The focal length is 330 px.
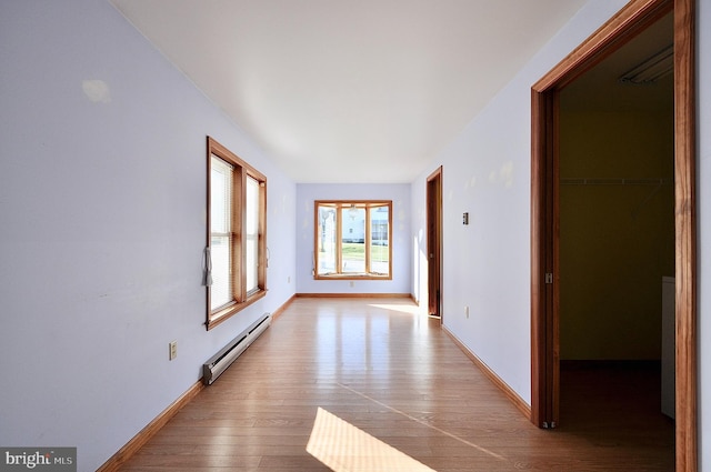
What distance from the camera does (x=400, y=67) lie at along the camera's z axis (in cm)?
231

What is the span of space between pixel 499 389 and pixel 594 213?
6.45ft

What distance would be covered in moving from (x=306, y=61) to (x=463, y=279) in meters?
2.68

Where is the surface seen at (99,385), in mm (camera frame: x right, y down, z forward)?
(-1277, 748, 1646)

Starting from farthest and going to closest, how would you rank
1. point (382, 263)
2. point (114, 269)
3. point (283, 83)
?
point (382, 263) → point (283, 83) → point (114, 269)

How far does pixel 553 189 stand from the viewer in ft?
7.12

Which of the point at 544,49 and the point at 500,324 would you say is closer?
the point at 544,49

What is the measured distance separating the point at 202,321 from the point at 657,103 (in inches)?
178

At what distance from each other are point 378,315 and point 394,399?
9.26ft

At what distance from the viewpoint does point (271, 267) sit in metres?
5.19

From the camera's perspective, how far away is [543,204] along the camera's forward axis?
7.12 ft

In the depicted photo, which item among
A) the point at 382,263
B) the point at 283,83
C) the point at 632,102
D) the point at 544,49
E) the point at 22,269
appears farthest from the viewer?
the point at 382,263

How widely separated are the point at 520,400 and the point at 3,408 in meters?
2.80

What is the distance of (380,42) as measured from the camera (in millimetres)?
2021

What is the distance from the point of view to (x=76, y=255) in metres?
1.52

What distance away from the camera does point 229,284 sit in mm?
3639

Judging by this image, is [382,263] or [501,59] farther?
[382,263]

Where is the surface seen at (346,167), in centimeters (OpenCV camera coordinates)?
(-16, -116, 555)

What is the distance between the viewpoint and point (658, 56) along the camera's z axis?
7.30 feet

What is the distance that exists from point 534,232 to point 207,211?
258 centimetres

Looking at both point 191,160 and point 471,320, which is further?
point 471,320

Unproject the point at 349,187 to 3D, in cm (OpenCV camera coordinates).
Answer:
(-13, -106, 718)

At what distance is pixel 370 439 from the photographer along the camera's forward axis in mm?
2062
